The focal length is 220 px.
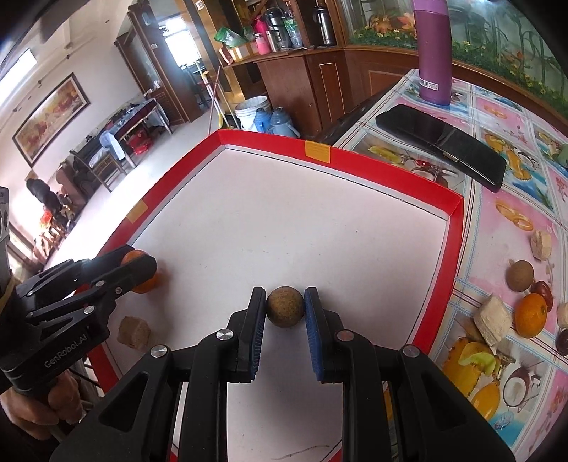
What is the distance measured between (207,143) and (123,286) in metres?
0.186

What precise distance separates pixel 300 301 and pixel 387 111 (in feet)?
0.856

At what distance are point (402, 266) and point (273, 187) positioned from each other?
0.125 meters

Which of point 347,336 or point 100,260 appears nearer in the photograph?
point 347,336

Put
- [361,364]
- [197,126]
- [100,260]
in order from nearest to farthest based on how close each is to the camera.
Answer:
[361,364], [100,260], [197,126]

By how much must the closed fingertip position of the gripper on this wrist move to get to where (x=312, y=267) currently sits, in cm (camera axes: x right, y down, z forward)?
(1.8, -1.7, 1.2)

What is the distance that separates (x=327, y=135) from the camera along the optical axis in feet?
0.768

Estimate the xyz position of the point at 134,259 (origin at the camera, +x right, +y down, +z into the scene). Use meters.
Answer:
(-0.103, 0.015, 0.126)

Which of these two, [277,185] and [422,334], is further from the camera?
[277,185]

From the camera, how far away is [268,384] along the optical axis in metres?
0.106

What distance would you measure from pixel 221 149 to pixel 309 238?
17.0 centimetres

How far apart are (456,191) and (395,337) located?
0.149 metres

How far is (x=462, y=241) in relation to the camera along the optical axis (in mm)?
127

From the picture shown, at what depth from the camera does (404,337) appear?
0.338ft

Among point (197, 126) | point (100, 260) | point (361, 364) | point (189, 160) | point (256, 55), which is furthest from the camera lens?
point (197, 126)

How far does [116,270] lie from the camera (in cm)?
11.1

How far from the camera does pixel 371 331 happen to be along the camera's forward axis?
110mm

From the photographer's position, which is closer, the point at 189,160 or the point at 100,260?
the point at 100,260

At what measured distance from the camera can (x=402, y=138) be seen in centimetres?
20.9

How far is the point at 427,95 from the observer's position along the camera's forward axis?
0.827 feet

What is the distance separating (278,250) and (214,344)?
92 mm

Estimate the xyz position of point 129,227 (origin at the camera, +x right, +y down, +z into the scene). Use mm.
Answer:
(-161, -11, 189)

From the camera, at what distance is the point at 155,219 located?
8.18 inches

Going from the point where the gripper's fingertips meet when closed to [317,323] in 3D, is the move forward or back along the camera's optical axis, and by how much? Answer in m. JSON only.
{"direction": "back", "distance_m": 0.045}

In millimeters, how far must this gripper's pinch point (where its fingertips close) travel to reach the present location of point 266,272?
25

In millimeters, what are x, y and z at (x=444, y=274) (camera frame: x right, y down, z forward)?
(95, 22, 100)

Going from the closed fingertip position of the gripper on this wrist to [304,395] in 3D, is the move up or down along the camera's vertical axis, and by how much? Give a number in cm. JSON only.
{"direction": "down", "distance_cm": 5.1}
